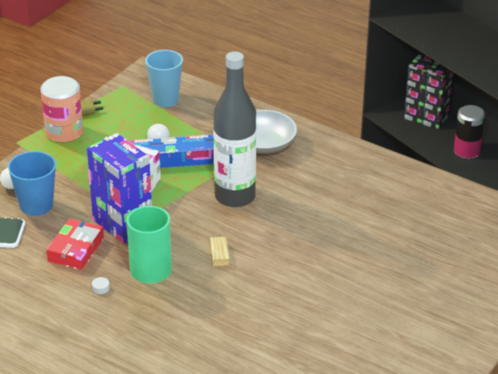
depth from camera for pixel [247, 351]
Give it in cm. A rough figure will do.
224 cm.
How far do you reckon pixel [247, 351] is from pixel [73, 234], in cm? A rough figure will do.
40 cm.
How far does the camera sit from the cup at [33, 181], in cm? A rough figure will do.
245 cm.
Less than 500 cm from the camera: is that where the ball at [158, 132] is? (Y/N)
Y.
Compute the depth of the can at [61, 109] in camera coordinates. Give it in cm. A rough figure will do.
263 cm.
